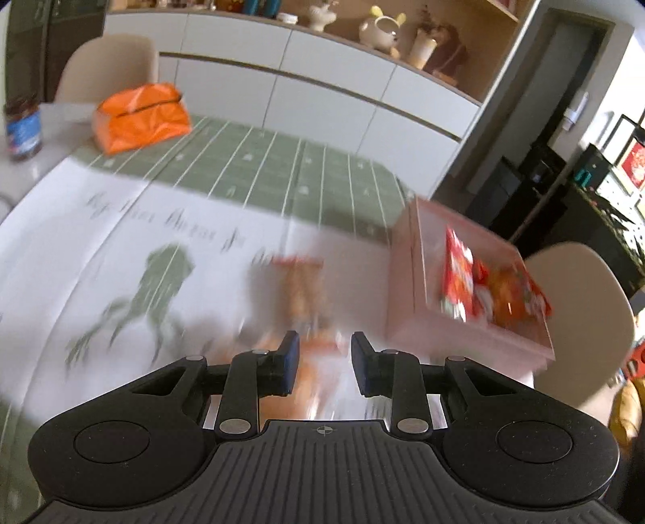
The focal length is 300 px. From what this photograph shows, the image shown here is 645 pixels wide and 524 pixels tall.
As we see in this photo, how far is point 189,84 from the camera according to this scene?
3.220 ft

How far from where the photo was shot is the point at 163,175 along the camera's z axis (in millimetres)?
342

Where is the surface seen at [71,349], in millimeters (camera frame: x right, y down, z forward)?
(-200, 66, 171)

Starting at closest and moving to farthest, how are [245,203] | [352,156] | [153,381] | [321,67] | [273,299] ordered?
[153,381]
[273,299]
[245,203]
[352,156]
[321,67]

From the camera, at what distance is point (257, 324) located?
255 millimetres

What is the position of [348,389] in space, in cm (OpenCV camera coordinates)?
(2.2, 10.4, 24.0)

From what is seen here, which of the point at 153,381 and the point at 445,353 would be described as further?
the point at 445,353

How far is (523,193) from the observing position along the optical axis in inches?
67.89

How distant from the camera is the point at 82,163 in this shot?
0.303 meters

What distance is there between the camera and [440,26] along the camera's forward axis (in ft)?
3.224

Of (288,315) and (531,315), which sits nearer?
(288,315)

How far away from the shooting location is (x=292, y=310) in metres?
0.252

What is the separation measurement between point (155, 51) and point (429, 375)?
93.5cm

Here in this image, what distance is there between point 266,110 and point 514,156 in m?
2.572

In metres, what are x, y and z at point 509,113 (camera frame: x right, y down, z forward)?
(1.816, -1.489, 2.239)

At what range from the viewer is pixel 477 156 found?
263.1cm

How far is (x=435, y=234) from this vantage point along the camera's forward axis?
0.396 m

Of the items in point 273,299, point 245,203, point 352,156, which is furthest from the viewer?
point 352,156

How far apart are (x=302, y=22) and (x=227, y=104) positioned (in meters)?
0.489

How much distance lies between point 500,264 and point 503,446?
0.421 m

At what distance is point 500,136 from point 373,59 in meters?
2.169

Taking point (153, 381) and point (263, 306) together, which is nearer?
point (153, 381)

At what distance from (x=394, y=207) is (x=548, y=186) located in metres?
1.989
